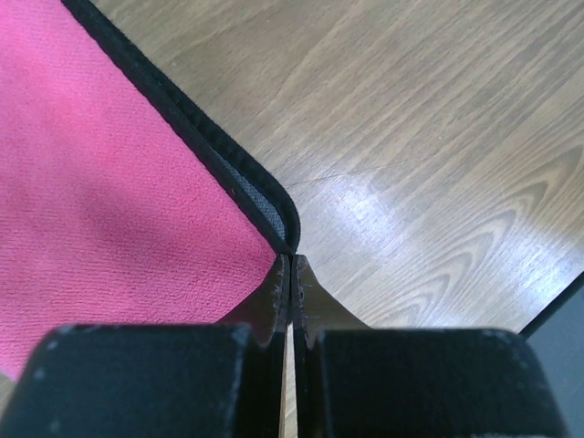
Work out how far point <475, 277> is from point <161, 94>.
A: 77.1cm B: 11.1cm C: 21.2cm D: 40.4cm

C

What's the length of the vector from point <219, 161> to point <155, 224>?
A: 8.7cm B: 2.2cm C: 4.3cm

C

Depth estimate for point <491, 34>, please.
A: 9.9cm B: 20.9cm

B

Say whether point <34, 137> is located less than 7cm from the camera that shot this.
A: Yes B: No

B

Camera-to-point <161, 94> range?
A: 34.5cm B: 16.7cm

B

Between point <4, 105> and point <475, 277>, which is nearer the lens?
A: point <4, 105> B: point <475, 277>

A

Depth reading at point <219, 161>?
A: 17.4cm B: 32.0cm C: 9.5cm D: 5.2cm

A

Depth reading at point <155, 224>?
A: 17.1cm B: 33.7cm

A

